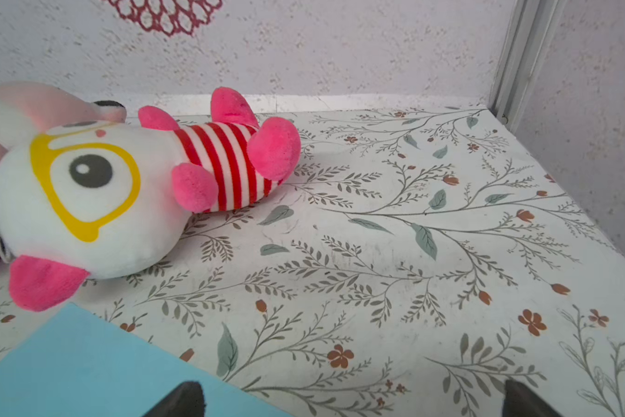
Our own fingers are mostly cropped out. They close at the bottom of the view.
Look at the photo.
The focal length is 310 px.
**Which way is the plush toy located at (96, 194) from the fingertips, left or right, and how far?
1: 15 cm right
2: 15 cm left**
2

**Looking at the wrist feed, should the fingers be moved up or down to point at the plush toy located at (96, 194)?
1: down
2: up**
2

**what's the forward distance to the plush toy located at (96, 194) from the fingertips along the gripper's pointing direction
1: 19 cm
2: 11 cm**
2

